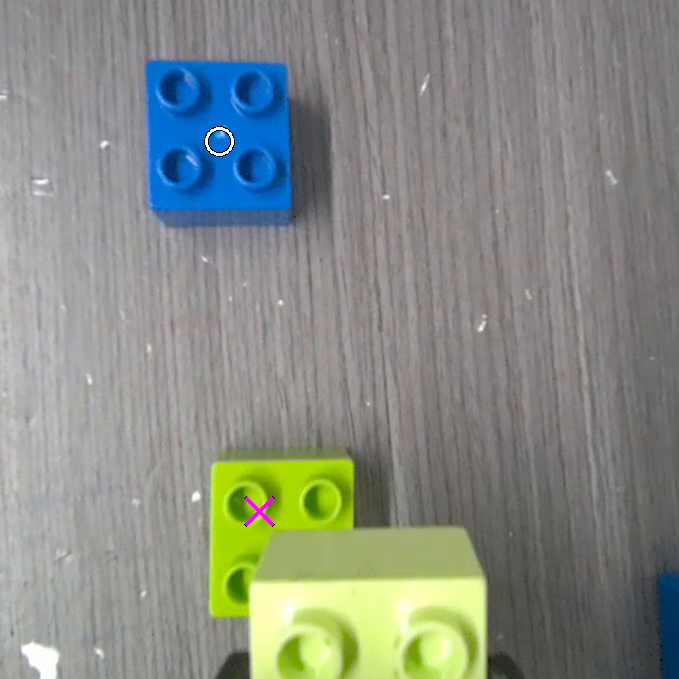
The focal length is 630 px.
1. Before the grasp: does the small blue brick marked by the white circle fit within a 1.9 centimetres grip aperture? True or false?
False.
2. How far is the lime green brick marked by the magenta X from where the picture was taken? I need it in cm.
13.7 centimetres.
